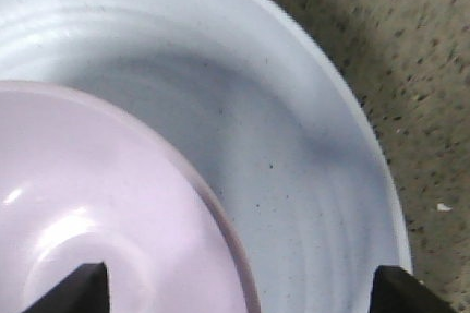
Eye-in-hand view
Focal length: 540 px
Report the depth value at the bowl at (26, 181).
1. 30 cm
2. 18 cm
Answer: 2.
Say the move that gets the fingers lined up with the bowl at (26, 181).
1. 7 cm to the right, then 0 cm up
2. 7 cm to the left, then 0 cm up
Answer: 2.
